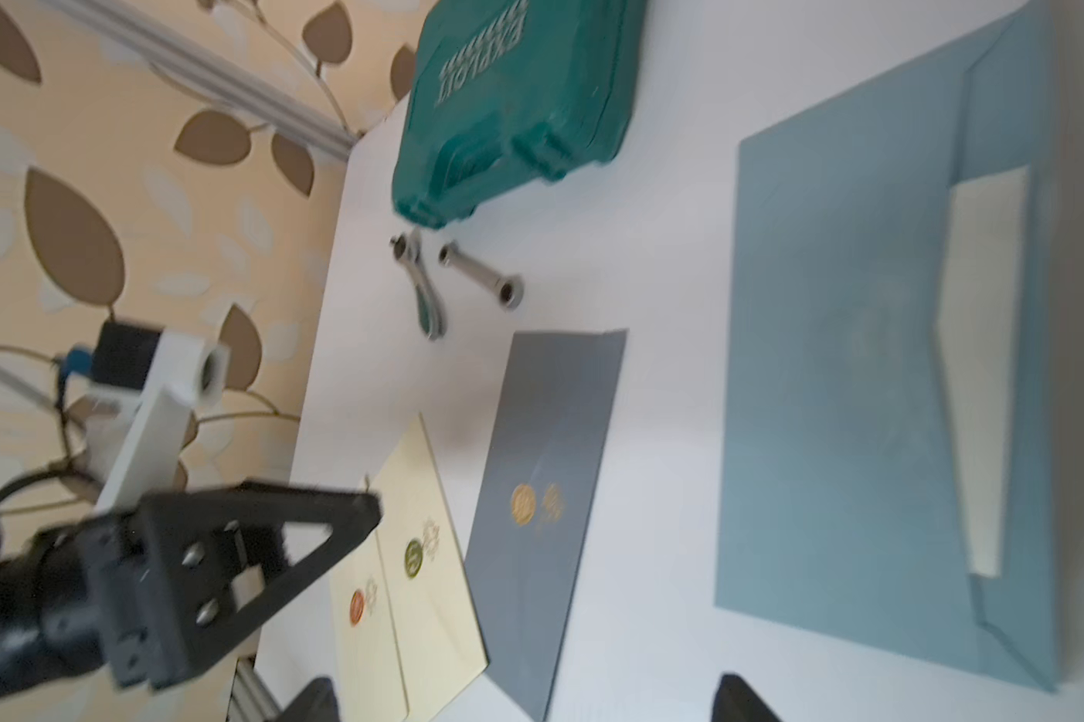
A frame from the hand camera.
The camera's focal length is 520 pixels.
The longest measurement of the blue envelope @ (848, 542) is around 216 millimetres.
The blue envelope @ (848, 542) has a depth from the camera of 199 millimetres.
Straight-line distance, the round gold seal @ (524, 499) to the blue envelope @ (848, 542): 187 millimetres.
